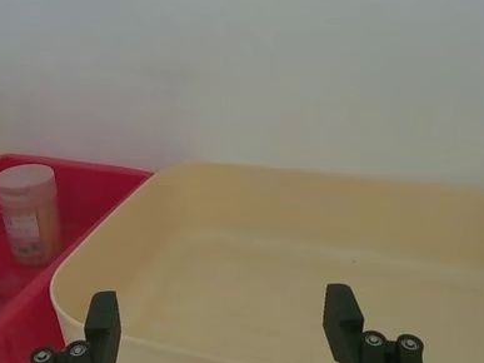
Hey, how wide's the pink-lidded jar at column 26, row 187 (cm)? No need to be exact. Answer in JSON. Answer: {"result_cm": 5}
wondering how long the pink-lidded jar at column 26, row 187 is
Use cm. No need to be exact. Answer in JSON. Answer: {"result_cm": 9}
